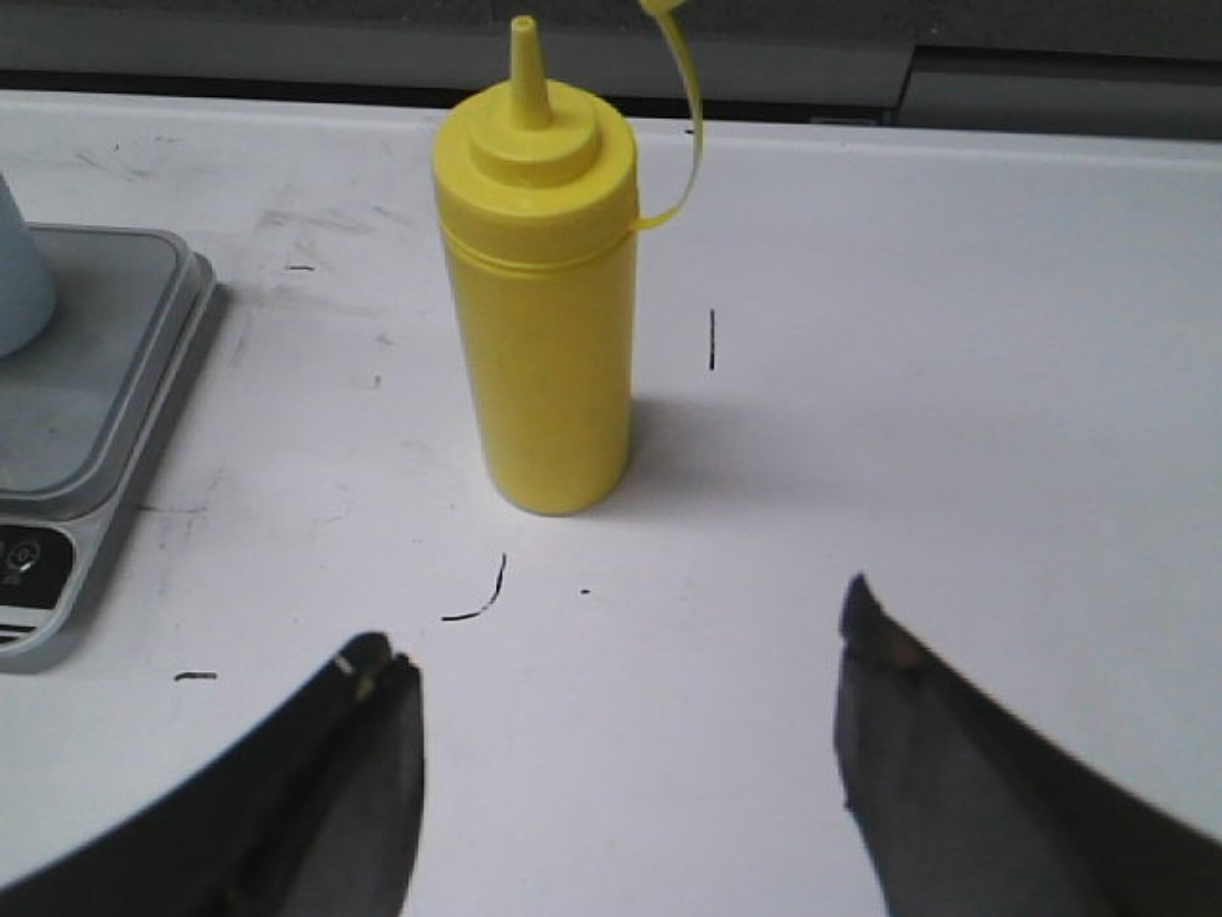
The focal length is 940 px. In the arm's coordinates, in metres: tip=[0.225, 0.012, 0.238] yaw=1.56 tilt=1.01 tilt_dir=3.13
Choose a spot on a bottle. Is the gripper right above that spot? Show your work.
Bottle: at (531, 157)
Spot straight below the gripper: below the image
Error right in the image ~ -0.023 m
Error up in the image ~ 0.172 m
Image right, in the arm's axes = (cos(yaw), sin(yaw)) = (cos(1.56), sin(1.56)) = (0.011, 1.000)
Image up, in the arm's axes = (-sin(yaw), cos(yaw)) = (-1.000, 0.011)
Move = error right * image right + error up * image up = -0.023 * (0.011, 1.000) + 0.172 * (-1.000, 0.011) = (-0.172, -0.021) m
Target = tip + move = (0.225, 0.012) + (-0.172, -0.021) = (0.053, -0.009) m
Length of the move = sqrt((-0.172)**2 + (-0.021)**2) = 0.173 m
Lined up (within 0.02 m)? 0.173 >= 0.02, so no
